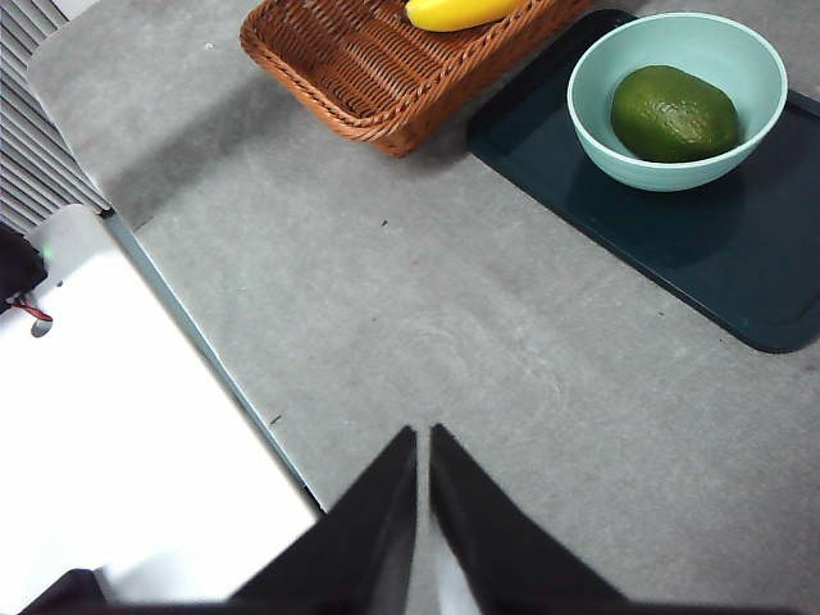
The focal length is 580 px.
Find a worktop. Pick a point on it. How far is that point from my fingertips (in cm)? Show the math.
Where the fingertips would meet: pixel (424, 444), depth ≈ 12.3 cm
Worktop: pixel (423, 322), depth ≈ 38.0 cm
Forward = object depth − fingertip depth = 38.0 − 12.3 = 25.7 cm
Right of the fingertips ≈ 0.1 cm
Down from the fingertips ≈ -1.9 cm
Straight-line distance = √(forward² + right² + down²) = √(25.7² + 0.1² + (-1.9)²) = 25.8 cm
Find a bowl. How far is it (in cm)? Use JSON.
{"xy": [602, 122], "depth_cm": 38.3}
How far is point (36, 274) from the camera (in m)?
0.47
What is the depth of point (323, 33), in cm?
49.6
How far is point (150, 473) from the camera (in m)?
0.38
